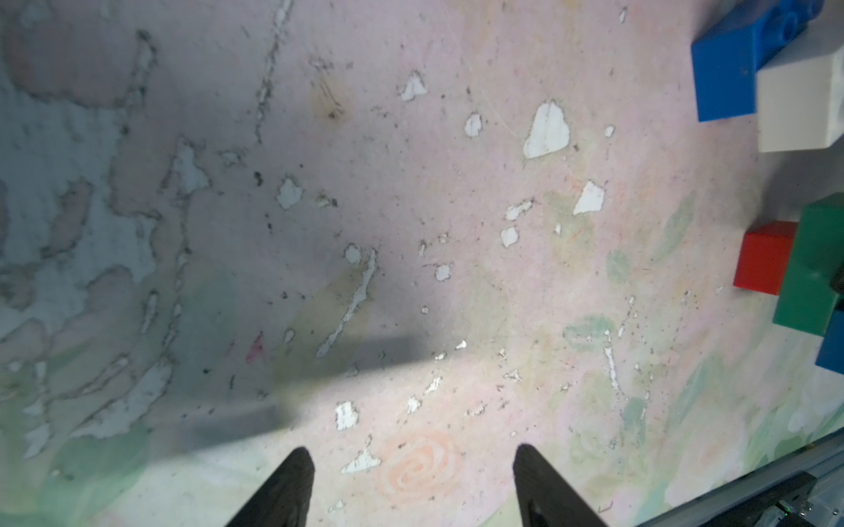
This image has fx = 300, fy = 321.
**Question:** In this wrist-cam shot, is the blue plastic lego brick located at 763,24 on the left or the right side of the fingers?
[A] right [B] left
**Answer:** A

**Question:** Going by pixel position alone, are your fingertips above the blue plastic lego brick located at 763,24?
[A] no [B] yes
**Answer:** A

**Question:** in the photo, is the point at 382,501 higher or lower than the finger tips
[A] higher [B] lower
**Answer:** B

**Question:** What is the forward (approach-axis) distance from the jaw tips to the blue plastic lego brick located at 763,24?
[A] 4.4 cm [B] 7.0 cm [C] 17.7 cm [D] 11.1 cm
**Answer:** B

